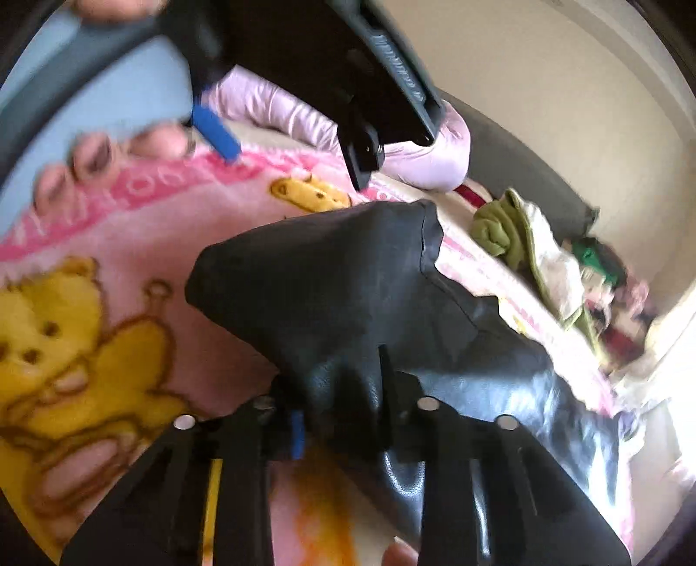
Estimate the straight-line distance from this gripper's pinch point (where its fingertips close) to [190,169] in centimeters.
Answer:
27.8

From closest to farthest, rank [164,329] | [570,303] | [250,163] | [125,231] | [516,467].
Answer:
1. [516,467]
2. [164,329]
3. [125,231]
4. [250,163]
5. [570,303]

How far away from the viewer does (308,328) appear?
0.348 ft

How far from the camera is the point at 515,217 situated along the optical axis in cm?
70.6

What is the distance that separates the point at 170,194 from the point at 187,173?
0.058 meters

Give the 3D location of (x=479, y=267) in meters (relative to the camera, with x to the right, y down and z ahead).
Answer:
(0.256, -0.035, 0.468)

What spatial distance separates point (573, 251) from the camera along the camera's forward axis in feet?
4.328

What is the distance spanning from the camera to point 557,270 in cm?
66.2

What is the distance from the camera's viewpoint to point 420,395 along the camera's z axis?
0.087m

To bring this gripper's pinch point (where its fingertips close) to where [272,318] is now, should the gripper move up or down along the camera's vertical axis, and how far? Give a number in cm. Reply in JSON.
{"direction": "up", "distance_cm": 2.3}

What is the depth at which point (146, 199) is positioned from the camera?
0.595 ft

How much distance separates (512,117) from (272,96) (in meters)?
1.898

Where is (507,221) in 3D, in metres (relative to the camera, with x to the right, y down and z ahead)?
(0.504, -0.200, 0.708)

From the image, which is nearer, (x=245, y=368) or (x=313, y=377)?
(x=313, y=377)

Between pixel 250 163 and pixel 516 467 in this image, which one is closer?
pixel 516 467

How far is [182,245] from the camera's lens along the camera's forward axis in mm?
171

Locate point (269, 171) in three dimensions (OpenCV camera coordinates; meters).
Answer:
(-0.104, -0.155, 0.331)

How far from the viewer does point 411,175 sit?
0.822 metres

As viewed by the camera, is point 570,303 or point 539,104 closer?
point 570,303

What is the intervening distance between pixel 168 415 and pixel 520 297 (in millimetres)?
615

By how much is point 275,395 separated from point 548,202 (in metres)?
2.063

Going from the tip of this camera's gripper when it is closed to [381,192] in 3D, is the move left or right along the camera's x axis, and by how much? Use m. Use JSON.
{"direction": "right", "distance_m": 0.066}

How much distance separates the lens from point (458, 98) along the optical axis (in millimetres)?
1572

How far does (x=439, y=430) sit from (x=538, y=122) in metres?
2.331

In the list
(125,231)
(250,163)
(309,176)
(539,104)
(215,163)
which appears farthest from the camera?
(539,104)

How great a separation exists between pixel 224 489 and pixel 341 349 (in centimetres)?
7.1

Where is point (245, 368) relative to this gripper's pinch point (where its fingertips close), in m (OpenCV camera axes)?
(-0.055, 0.009, 0.004)
